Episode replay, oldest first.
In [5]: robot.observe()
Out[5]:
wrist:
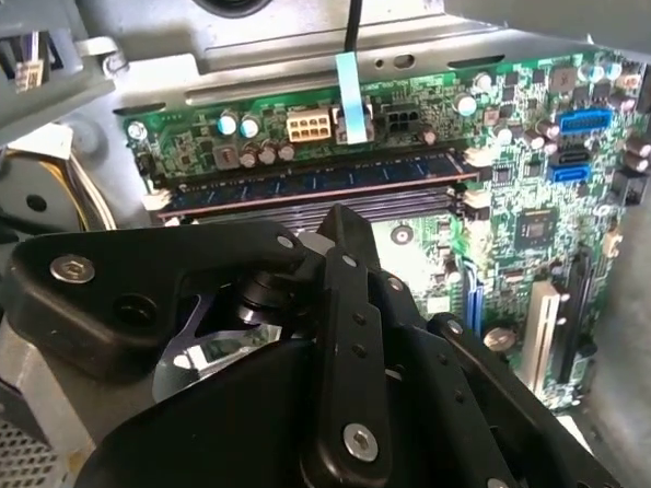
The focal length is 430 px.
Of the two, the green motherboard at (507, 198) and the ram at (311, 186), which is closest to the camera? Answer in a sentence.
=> Of the ram at (311, 186) and the green motherboard at (507, 198), the one nearer the lens is the ram.
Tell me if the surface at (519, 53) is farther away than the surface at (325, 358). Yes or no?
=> yes
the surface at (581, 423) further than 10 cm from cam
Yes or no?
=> yes
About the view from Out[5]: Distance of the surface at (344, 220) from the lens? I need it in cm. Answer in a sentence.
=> Measured from the camera, the surface at (344, 220) is 15.3 cm away.
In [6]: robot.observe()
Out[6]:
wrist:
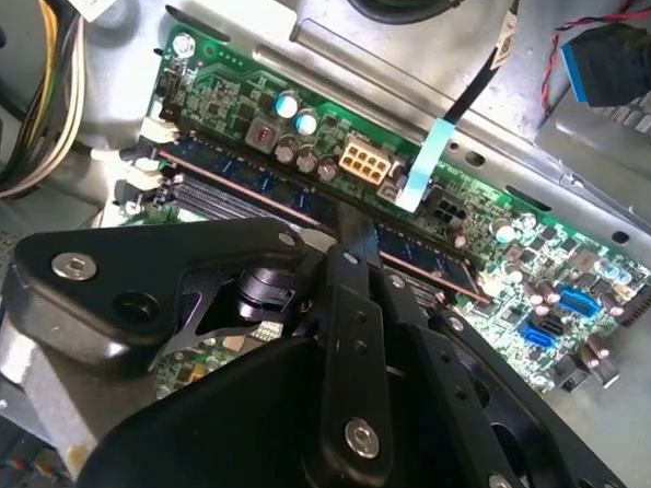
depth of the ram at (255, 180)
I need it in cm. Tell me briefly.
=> The scene depth at the ram at (255, 180) is 15.9 cm.
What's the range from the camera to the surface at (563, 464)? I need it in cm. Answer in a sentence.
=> From the viewpoint of this photo, the surface at (563, 464) is 8.0 cm away.
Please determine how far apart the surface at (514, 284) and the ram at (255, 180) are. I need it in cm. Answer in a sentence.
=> The vector from the surface at (514, 284) to the ram at (255, 180) has a length of 13.2 cm.
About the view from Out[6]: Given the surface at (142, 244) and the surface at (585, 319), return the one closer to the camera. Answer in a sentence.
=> The nearer to the camera, of the surface at (142, 244) and the surface at (585, 319), is the surface at (142, 244).
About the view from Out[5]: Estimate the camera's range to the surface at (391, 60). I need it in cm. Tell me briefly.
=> The depth of the surface at (391, 60) is 19.3 cm.
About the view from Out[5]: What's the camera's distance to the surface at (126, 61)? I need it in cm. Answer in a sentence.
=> Measured from the camera, the surface at (126, 61) is 19.5 cm away.
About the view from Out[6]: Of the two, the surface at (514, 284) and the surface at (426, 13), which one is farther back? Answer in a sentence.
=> Of the pair the surface at (514, 284) and the surface at (426, 13), the one farther out is the surface at (514, 284).
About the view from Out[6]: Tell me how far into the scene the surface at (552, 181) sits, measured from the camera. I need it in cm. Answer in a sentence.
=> Judging by eye, the surface at (552, 181) is 19.1 cm from the camera.
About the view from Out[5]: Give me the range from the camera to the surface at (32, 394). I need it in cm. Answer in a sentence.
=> The photo places the surface at (32, 394) at a depth of 6.8 cm.
